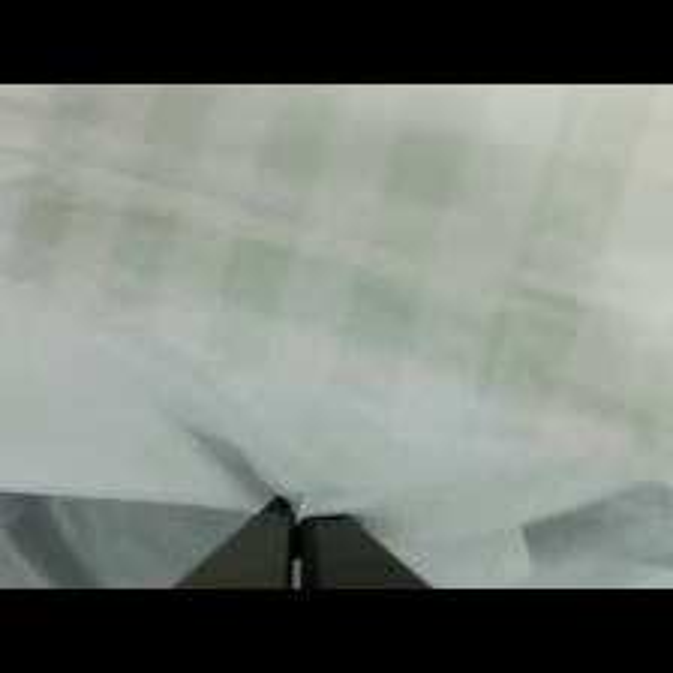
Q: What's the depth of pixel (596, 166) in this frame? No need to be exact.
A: 34 centimeters
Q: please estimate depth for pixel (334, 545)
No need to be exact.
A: 15 centimeters
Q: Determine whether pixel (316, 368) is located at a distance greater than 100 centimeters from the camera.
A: no
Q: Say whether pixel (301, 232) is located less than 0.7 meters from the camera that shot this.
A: yes
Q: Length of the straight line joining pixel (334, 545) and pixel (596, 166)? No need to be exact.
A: 27 centimeters
